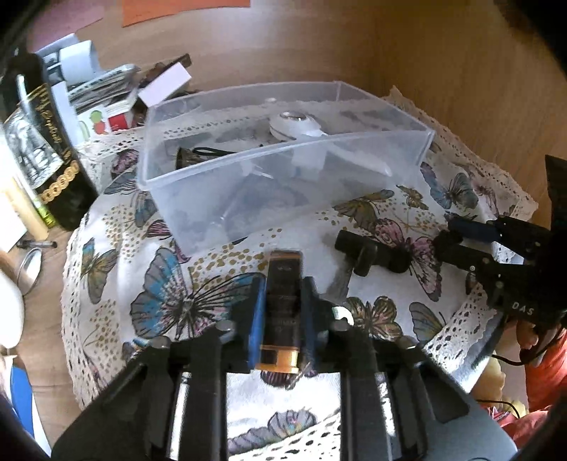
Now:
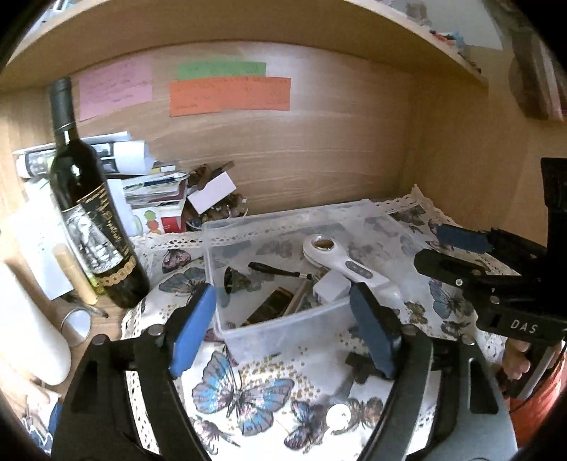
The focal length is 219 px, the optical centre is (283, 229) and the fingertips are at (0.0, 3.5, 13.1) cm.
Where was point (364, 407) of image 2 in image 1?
[371, 312]
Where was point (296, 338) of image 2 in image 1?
[264, 216]
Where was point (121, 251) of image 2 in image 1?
[61, 153]
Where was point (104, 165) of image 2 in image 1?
[50, 74]
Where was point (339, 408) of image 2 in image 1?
[336, 311]
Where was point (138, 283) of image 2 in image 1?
[85, 197]
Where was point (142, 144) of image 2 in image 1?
[88, 43]
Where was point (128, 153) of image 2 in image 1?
[73, 54]
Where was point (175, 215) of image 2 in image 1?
[123, 112]
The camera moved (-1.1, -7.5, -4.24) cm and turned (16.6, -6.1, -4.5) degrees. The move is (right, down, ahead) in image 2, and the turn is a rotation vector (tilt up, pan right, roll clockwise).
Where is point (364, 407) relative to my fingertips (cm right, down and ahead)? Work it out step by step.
Same point in image 1: (371, 312)
Lens distortion: too large to triangulate
Depth by eye: about 14.2 cm
Right of the camera: about 7.6 cm
Down from the camera: about 16.7 cm
From the fingertips = (right, down, depth) - fingertips = (7.6, 16.7, 14.2) - (0.0, 3.5, 13.1) = (7.6, 13.2, 1.1) cm
Would closing now pinch that exact spot? no
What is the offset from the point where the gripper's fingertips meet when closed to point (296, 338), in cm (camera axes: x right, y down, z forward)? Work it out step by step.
Same point in image 1: (264, 216)
Lens distortion: too large to triangulate
Depth by eye: about 20.0 cm
Right of the camera: about 1.3 cm
Down from the camera: about 11.0 cm
From the fingertips = (right, down, depth) - fingertips = (1.3, 11.0, 20.0) - (0.0, 3.5, 13.1) = (1.3, 7.5, 6.9) cm
Would closing now pinch that exact spot? no
